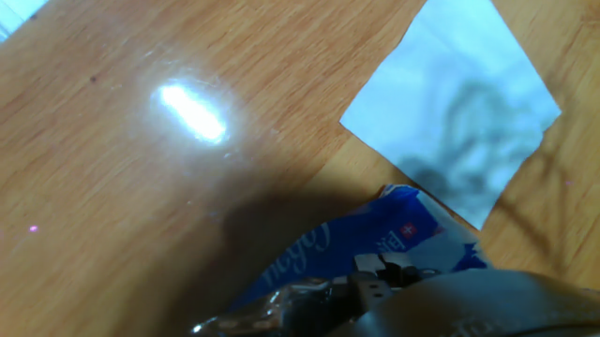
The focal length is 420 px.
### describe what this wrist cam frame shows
A gripper at the bottom edge is over a shiny wooden surface with a crinkled blue wrapper with white lettering and a pale napkin-like square.

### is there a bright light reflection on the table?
Yes, a bright glare spot

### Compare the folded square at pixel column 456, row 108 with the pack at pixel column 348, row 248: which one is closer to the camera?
pack

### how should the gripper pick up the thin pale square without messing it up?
Pinch an edge gently, avoid tearing or creasing

